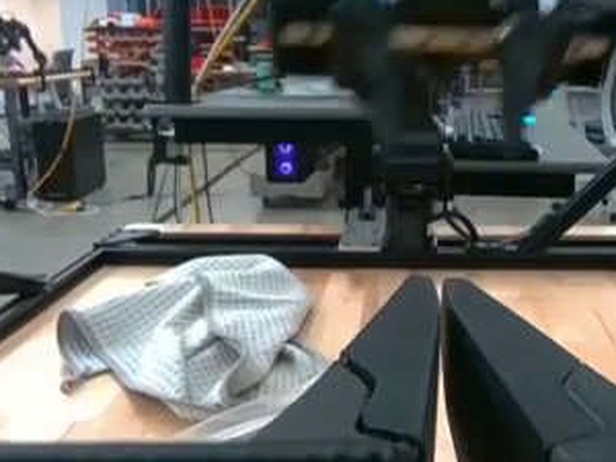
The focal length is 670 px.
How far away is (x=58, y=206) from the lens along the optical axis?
4.033 metres

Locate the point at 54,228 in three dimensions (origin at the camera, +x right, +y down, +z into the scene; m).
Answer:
(-1.321, -0.018, 3.652)

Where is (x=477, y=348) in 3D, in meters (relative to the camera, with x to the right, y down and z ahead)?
(0.020, 0.014, 0.079)

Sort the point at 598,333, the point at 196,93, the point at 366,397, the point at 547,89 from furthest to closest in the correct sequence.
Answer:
1. the point at 196,93
2. the point at 598,333
3. the point at 547,89
4. the point at 366,397

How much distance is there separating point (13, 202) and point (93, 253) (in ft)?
11.512

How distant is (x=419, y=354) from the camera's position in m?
0.076

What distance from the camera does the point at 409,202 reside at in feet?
2.604

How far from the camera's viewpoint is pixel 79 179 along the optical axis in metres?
4.043

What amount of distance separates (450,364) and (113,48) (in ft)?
16.926

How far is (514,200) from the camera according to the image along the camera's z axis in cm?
105.0

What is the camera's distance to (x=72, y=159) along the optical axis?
13.021 ft

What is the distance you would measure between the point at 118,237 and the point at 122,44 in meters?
4.323

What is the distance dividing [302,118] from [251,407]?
2.303ft

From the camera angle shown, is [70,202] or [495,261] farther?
[70,202]

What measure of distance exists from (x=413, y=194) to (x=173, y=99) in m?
0.583

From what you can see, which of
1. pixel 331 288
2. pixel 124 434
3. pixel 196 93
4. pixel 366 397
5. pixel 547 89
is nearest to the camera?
pixel 366 397

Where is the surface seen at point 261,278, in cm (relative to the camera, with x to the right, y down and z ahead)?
(-4.4, 4.6, 67.1)

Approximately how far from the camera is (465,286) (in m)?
0.099

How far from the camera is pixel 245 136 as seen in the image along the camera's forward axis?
3.826ft

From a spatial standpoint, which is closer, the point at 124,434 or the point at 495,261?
the point at 124,434

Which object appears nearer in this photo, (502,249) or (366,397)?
(366,397)

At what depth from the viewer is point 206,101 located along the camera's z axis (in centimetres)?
122.3

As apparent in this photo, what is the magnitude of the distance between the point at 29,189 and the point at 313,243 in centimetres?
359.5
